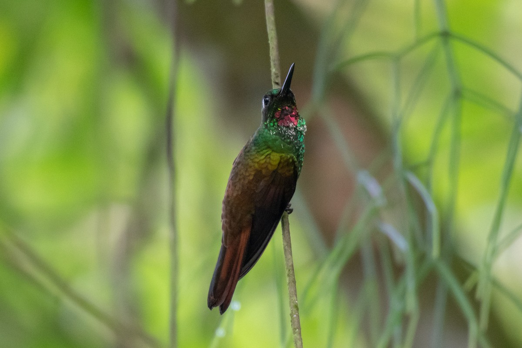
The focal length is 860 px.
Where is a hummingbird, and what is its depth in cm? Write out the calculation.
Pixel: (258, 191)
Endpoints: (220, 312), (293, 63)
Span in pixels = √((293 − 220)² + (312 − 63)²) = 259 px
Physical span ≈ 10.3 cm
Distance from the camera = focal length × physical span / span in pixels = 860 × 10.3 / 259 = 34.2 cm
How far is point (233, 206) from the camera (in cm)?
34.4
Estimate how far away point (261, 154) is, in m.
0.348
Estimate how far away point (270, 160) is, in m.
0.348
